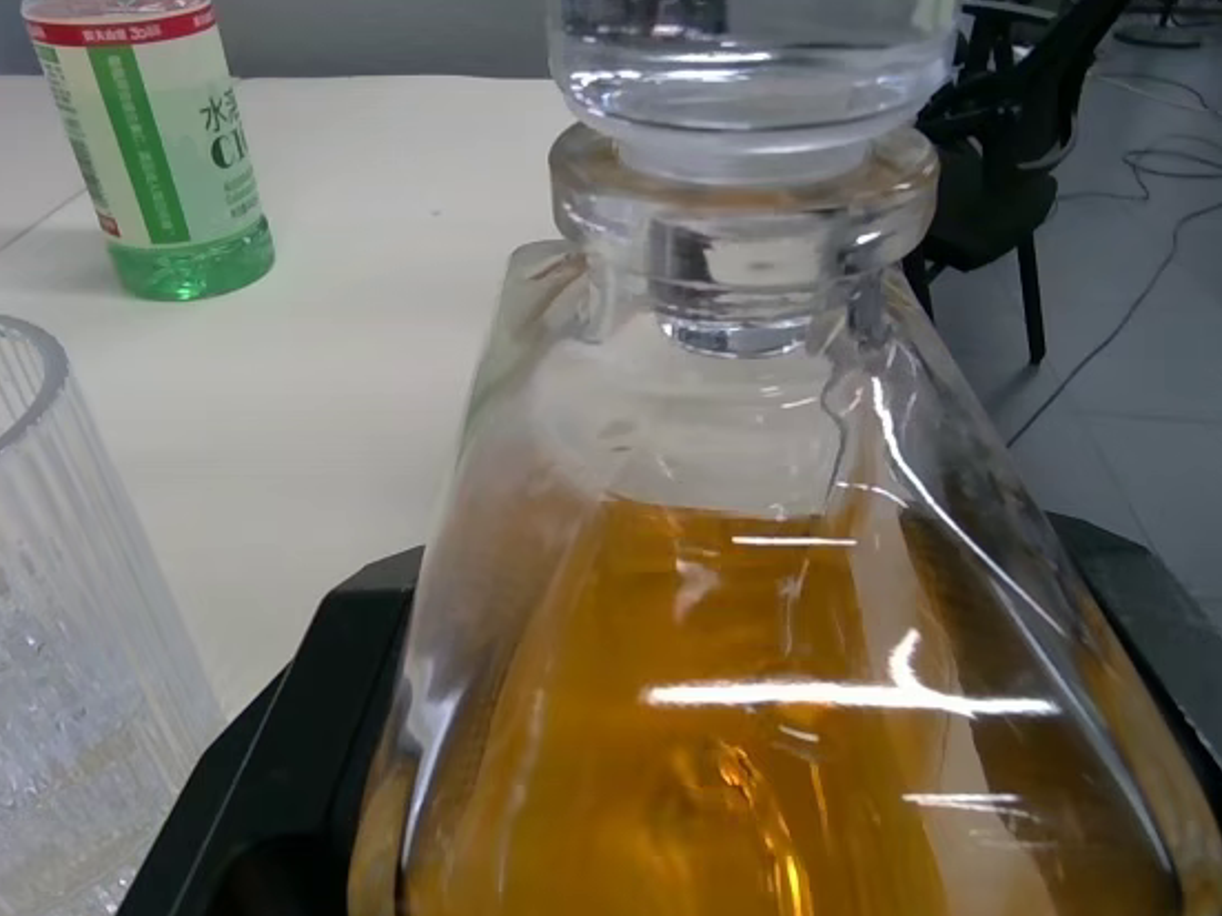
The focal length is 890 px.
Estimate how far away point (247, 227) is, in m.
0.36
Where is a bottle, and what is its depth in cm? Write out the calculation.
Location: (116, 9)
Endpoints: (65, 125), (232, 82)
Size in pixels = √((232 − 65)² + (125 − 82)²) = 172 px
True size ≈ 6.1 cm
Depth = focal length × true size / size in pixels = 890 × 6.1 / 172 = 31.6 cm
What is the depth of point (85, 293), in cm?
35.5
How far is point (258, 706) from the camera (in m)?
0.07
